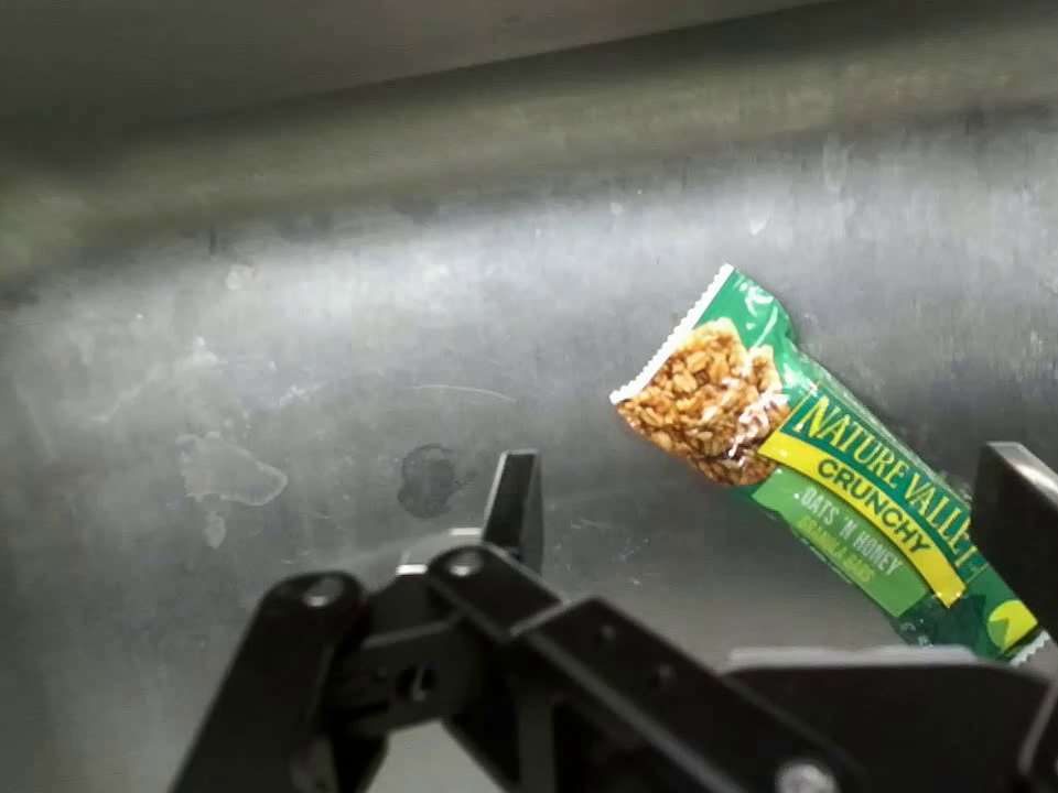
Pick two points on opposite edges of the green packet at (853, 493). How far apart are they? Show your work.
Physical size ≈ 12.8 cm
Opposite edges: (671, 335), (1033, 649)
Size in the image = √((1033 - 671)² + (649 - 335)²) = 479 px
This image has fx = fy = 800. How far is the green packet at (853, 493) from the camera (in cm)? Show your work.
Depth = focal length × physical size / size in the image = 800 × 12.8 / 479 = 21.4 cm
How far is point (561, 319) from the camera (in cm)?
23.8
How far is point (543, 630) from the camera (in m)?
0.092
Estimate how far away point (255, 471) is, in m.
0.256
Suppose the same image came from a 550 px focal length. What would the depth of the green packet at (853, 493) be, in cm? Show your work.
Depth = focal length × physical size / size in the image = 550 × 12.8 / 479 = 14.7 cm
